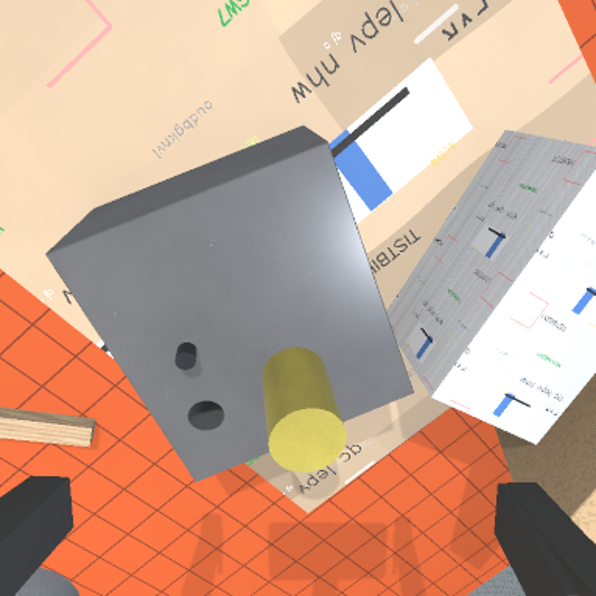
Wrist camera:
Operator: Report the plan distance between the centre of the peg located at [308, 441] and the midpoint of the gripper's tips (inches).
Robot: 1.1
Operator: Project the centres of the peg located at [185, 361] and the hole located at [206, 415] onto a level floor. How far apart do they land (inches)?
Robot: 1.3
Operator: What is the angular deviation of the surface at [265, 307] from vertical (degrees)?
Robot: 90
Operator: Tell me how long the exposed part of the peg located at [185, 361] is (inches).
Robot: 0.3
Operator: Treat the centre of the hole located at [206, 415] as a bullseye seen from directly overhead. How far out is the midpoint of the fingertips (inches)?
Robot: 1.9
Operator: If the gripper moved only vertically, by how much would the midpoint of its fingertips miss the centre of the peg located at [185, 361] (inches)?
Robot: 1.3
